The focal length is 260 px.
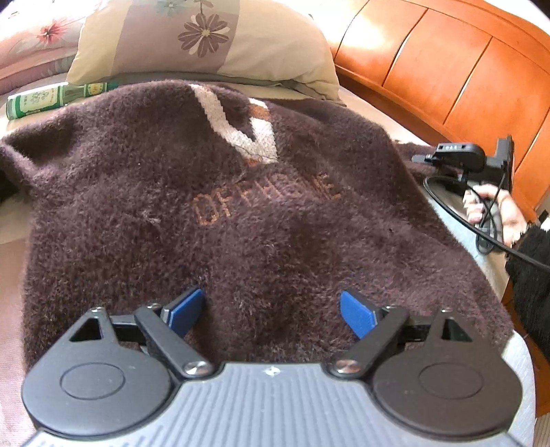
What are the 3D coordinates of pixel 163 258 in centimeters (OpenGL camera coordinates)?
(-7.6, -1.9, -16.8)

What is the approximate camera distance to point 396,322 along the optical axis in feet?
0.27

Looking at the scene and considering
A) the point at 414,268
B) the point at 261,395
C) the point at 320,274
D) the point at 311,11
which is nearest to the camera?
the point at 261,395

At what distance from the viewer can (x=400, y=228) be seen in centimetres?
26.2

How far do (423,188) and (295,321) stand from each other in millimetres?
356

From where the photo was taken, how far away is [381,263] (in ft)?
0.72

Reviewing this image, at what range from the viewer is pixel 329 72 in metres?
0.52

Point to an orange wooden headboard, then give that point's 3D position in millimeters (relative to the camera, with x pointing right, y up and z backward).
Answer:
(447, 69), at (533, 495, -534)

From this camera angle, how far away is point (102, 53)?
1.026 ft

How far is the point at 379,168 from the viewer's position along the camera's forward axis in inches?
12.17

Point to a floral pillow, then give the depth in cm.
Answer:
[206, 38], 38.2 cm

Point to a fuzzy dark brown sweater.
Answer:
[241,224]

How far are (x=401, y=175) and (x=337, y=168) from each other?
91 millimetres

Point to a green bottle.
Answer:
[52, 98]

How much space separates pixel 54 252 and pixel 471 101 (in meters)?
0.90

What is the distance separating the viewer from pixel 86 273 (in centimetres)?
13.8

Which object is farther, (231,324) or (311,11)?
(311,11)

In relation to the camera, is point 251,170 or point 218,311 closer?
point 218,311

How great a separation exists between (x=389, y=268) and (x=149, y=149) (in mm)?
242

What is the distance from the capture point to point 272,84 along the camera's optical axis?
1.666ft

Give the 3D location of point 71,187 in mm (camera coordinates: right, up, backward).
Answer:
(-172, 38, -168)
